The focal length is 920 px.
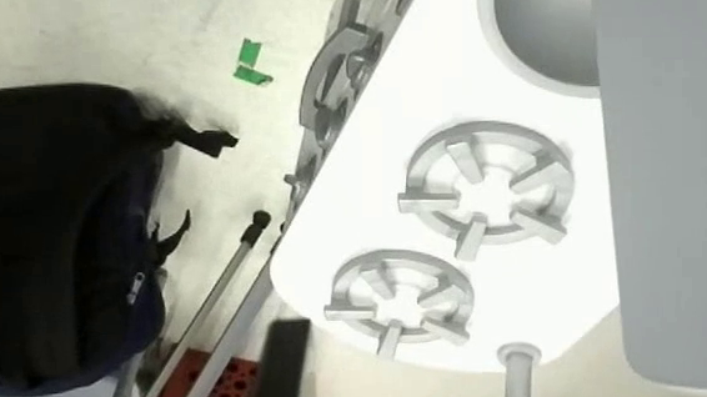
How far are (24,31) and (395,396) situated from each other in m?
0.984

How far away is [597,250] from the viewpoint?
0.785 meters

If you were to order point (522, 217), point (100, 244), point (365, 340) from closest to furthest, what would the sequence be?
point (522, 217), point (365, 340), point (100, 244)

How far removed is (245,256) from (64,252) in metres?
0.361

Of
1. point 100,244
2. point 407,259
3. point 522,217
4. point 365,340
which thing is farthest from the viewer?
point 100,244

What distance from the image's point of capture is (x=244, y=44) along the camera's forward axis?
4.097ft

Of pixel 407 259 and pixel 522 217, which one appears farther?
pixel 407 259

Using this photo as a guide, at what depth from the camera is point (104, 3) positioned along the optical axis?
1.224 meters

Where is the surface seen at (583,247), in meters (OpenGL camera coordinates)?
(0.200, -0.043, -0.784)

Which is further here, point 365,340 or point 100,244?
point 100,244

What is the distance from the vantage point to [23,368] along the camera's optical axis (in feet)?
3.953

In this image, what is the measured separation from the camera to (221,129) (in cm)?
134.8

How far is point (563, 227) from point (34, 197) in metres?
0.694

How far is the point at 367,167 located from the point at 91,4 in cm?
63.4

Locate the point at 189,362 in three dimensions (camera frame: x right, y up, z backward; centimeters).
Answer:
(-28.7, -28.9, -161.3)

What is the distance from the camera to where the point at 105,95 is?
1248mm

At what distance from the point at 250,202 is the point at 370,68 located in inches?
30.33

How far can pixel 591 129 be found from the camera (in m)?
0.696

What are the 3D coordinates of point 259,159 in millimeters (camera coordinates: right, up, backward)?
(-140, 58, -1386)

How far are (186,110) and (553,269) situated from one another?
27.37 inches

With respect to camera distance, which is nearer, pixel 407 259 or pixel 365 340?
pixel 407 259

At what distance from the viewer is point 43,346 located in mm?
1185

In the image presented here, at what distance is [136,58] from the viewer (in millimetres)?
1276
